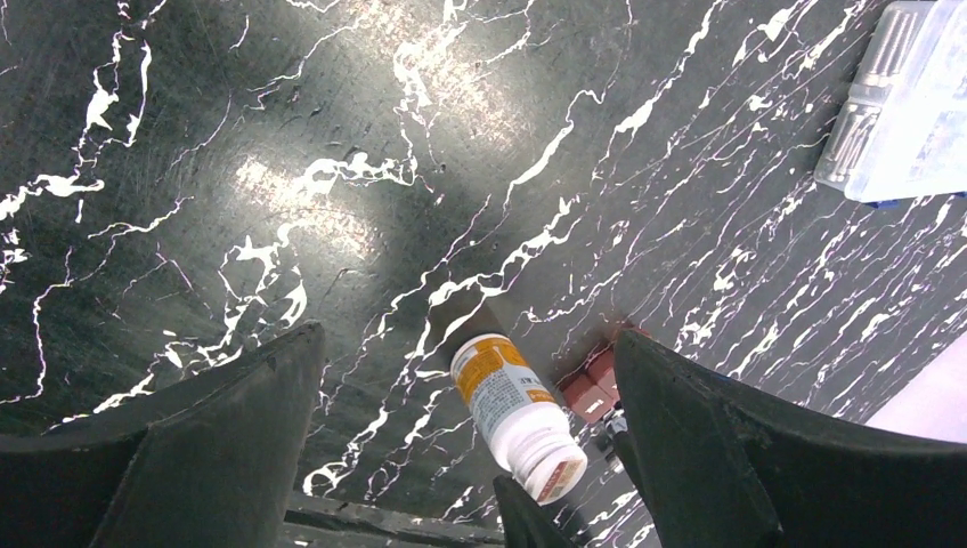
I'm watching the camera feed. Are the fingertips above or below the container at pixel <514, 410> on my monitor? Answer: above
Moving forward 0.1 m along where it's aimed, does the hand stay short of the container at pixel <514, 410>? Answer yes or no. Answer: no
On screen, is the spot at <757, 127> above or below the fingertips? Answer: above
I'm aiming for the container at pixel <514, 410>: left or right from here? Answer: right
